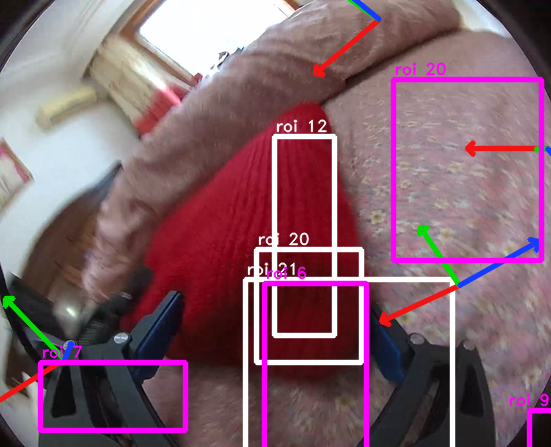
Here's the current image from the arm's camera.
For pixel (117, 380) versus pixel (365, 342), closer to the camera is pixel (117, 380).
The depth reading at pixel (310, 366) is 0.08 m.
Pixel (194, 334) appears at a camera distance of 0.09 m.
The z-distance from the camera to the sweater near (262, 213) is 0.09 m.
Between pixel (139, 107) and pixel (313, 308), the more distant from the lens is pixel (139, 107).
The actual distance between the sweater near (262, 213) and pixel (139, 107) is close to 2.48 m.
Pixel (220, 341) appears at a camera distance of 0.10 m.
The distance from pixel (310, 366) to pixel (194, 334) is 0.06 m.
